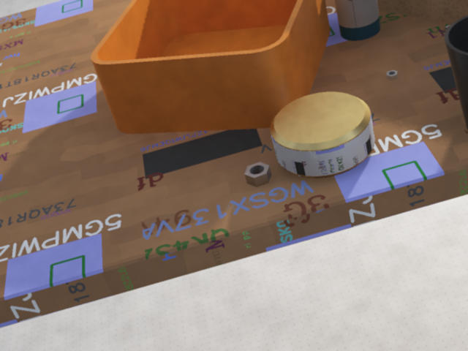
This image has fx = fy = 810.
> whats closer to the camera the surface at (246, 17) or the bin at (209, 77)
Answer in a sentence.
For the surface at (246, 17) versus the bin at (209, 77), closer to the camera is the bin at (209, 77).
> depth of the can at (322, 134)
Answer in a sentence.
From the look of it, the can at (322, 134) is 652 millimeters from the camera.
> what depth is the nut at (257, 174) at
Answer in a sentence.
Measured from the camera, the nut at (257, 174) is 672 millimeters away.
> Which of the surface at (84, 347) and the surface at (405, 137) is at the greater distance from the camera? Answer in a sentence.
Of the two, the surface at (84, 347) and the surface at (405, 137), the farther is the surface at (84, 347).
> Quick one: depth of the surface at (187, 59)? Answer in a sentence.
From the look of it, the surface at (187, 59) is 720 millimeters from the camera.
